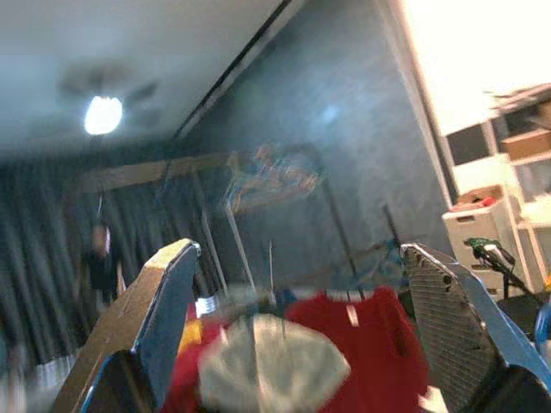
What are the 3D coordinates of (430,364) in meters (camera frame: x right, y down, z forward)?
(0.041, 0.042, 0.092)

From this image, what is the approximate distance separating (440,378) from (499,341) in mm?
26

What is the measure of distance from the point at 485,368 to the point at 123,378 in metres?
0.070

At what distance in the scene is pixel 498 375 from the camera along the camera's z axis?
0.215 ft

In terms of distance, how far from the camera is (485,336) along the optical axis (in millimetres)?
69

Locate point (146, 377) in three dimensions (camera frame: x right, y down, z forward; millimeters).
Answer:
(-25, 33, 67)

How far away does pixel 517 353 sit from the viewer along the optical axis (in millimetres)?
65

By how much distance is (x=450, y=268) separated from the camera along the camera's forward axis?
0.280ft

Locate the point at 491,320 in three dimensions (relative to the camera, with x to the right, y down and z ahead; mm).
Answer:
(44, 23, 71)

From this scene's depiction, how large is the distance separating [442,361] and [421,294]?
19 mm

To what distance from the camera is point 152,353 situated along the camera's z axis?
0.070m

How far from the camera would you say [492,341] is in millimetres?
67

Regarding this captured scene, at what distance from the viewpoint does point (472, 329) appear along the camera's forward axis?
0.073 metres

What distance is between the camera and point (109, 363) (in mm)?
63

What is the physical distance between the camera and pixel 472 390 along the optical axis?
2.89 inches
